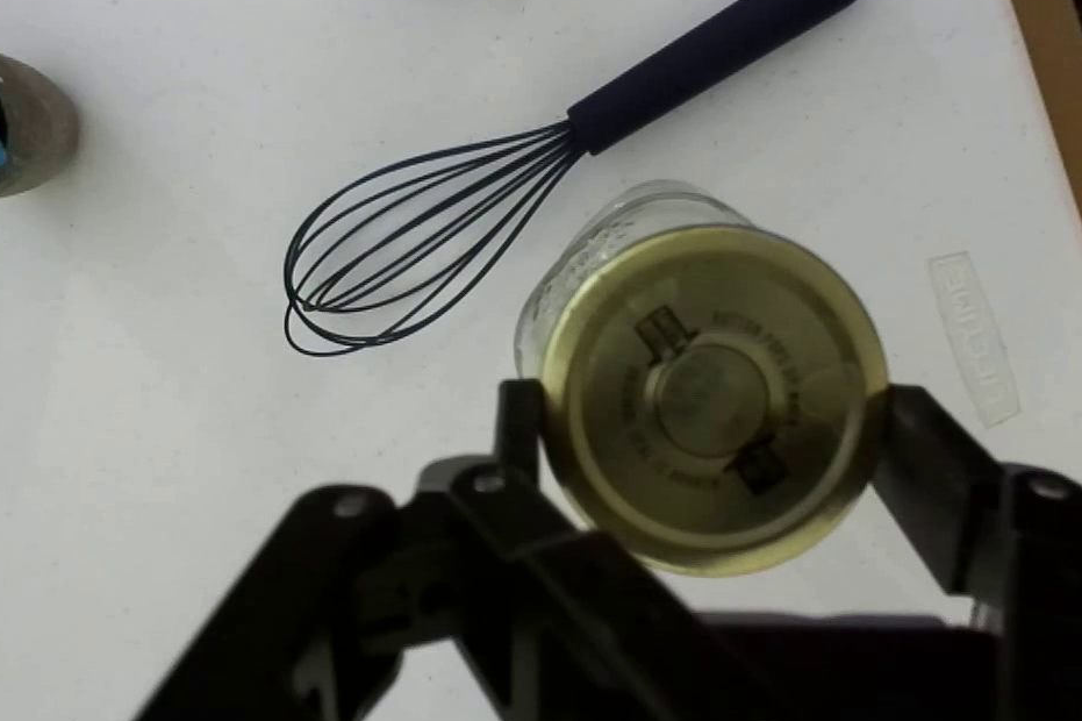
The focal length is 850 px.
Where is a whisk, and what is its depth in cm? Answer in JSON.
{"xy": [408, 235], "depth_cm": 37.5}
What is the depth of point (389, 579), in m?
0.11
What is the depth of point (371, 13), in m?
0.36
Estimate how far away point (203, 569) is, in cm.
42.2
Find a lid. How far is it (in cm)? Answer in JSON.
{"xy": [714, 369], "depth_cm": 15.7}
